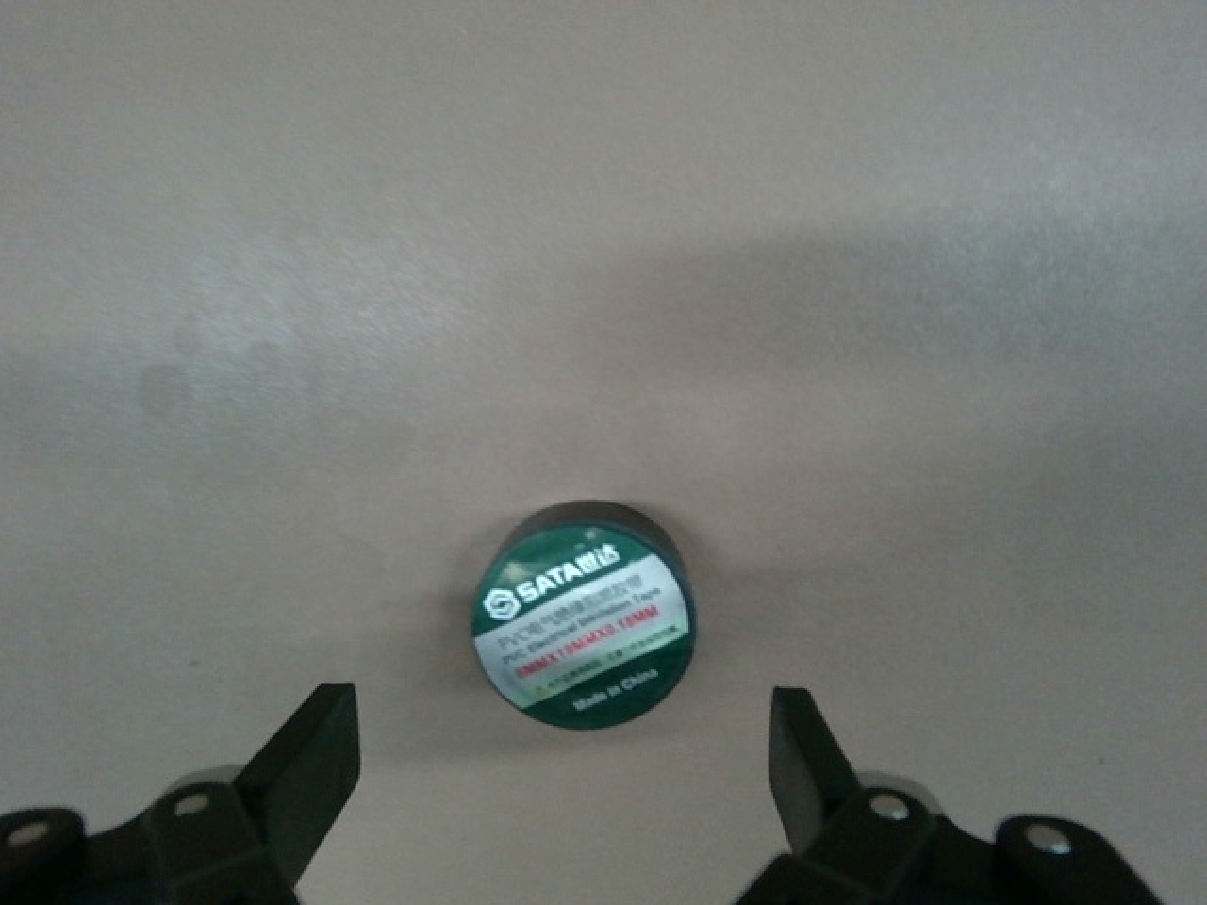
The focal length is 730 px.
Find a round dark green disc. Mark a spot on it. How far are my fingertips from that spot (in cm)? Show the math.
Where the fingertips would meet: pixel (563, 736), depth ≈ 16.4 cm
Round dark green disc: pixel (579, 608), depth ≈ 16.5 cm
Forward = object depth - fingertip depth = 16.5 - 16.4 = 0.1 cm
Right of the fingertips ≈ 0.4 cm
Down from the fingertips ≈ -2.9 cm
Total distance = √(forward² + right² + down²) = √(0.1² + 0.4² + (-2.9)²) = 2.9 cm
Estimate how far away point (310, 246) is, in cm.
17.1
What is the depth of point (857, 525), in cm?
18.1
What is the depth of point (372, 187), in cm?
16.8
